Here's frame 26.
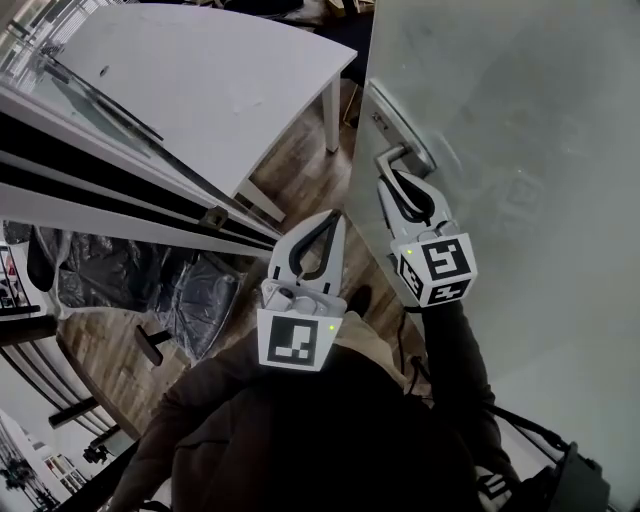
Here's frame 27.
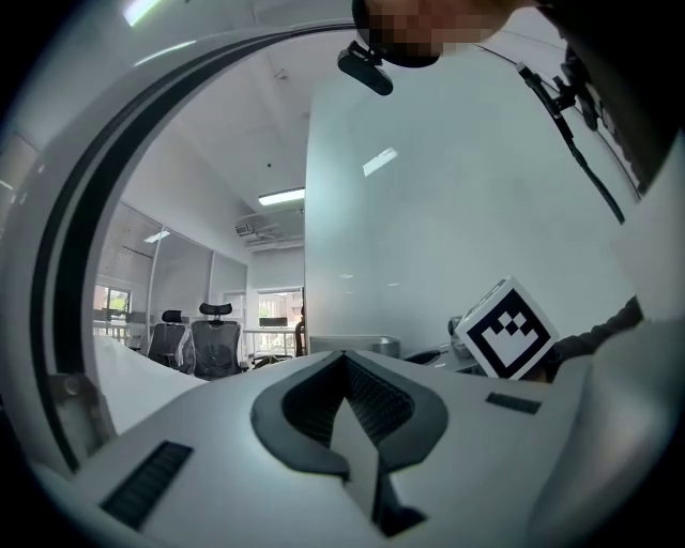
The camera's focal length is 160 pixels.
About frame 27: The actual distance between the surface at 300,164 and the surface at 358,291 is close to 3.22 m.
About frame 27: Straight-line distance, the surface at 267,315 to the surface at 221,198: 3.11 m.
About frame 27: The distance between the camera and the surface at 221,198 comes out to 2.94 m.
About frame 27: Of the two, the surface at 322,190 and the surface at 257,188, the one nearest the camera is the surface at 322,190.
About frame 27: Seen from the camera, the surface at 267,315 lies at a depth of 4.04 m.
